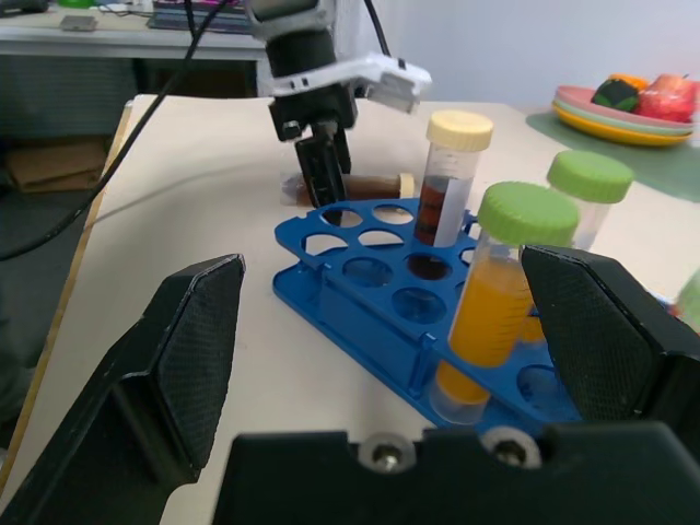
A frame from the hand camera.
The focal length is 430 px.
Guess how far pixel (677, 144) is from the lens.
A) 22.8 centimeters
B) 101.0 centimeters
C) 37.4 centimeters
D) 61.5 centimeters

D

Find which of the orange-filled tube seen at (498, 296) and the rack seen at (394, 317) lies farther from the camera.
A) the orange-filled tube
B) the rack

B

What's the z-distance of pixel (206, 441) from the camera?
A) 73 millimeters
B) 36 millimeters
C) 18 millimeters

A

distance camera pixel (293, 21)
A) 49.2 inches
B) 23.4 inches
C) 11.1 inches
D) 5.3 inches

C

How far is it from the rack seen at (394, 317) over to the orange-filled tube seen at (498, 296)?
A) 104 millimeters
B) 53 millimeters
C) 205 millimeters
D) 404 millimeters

B

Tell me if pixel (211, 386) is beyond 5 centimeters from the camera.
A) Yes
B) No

A

